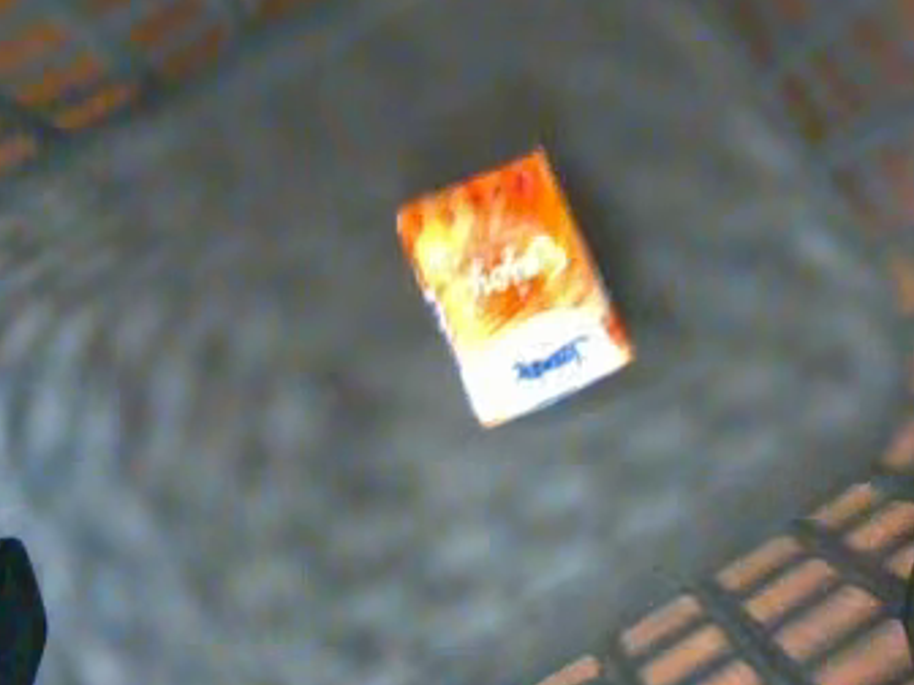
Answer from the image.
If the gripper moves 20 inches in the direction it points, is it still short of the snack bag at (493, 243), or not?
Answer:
No.
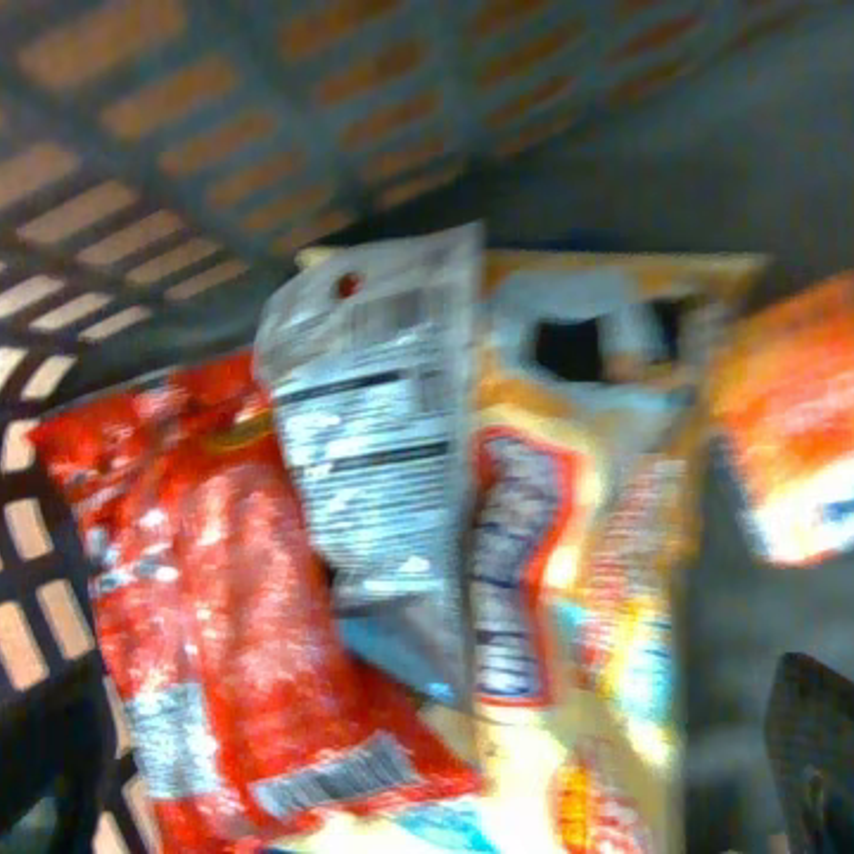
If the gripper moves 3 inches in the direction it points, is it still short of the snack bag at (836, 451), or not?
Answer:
Yes.
